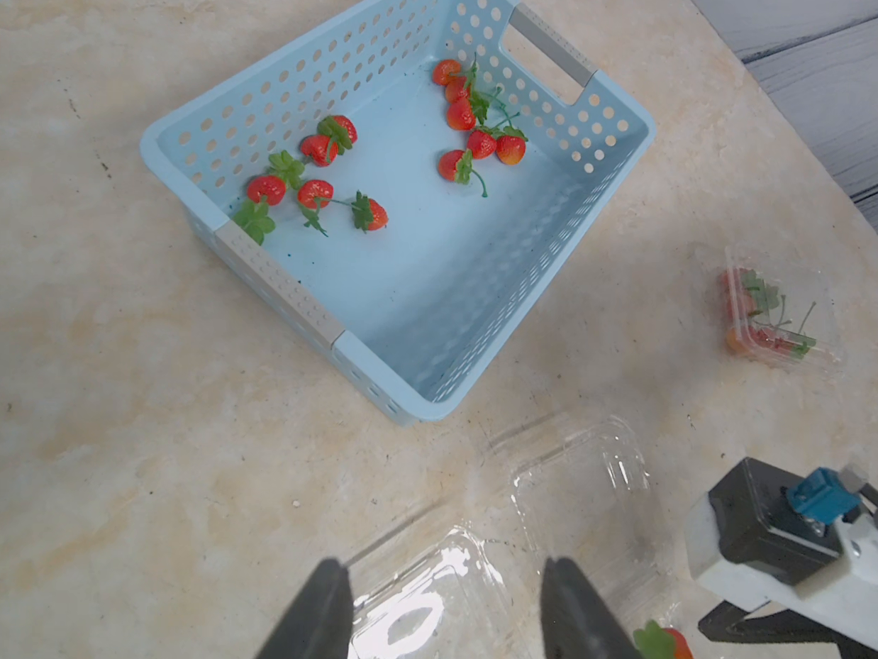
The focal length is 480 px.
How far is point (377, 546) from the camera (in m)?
0.276
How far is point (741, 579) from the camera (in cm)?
19.6
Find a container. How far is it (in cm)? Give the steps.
Pixel: (774, 295)
Edge pixels: (721, 293), (837, 332)
Size in pixels = √((837 − 721)² + (332 − 293)²) = 122 px
Actual size ≈ 10.5 cm
Depth = focal length × actual size / size in pixels = 480 × 10.5 / 122 = 41.3 cm
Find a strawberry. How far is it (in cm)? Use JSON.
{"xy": [269, 186], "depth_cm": 32.5}
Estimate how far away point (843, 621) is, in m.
0.185
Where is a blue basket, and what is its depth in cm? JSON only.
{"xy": [410, 301], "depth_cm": 33.7}
